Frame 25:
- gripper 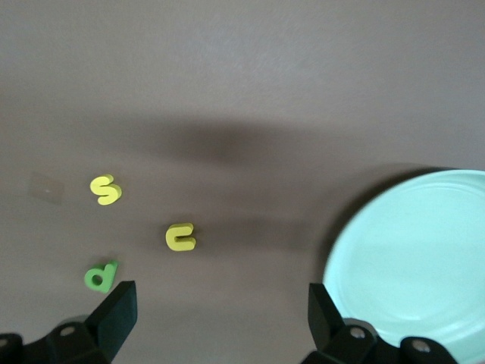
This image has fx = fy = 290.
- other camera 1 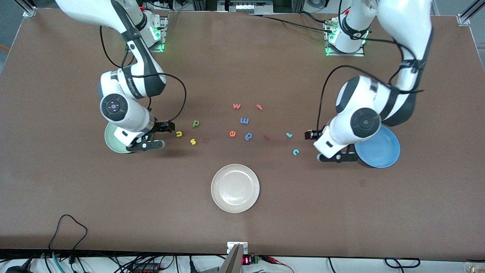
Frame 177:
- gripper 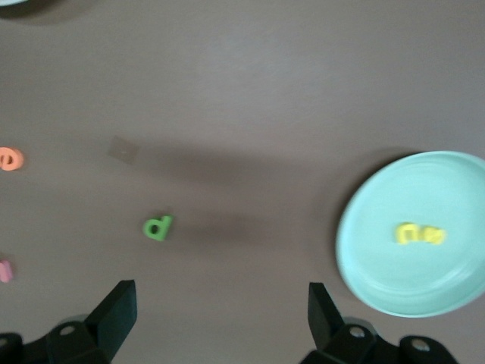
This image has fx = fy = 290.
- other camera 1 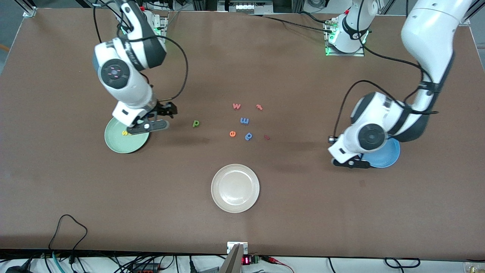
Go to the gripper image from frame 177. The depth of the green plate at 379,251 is 346 mm.
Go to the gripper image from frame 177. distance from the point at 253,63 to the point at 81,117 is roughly 190 mm
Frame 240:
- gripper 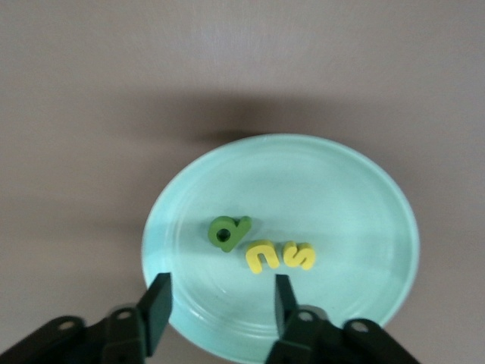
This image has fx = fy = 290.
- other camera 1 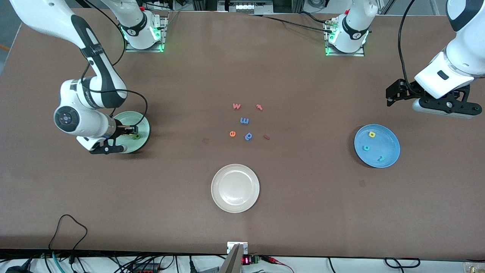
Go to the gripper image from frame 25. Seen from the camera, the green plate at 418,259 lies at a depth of 267 mm.
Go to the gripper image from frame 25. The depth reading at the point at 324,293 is 133 mm.
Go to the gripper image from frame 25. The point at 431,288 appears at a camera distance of 276 mm.
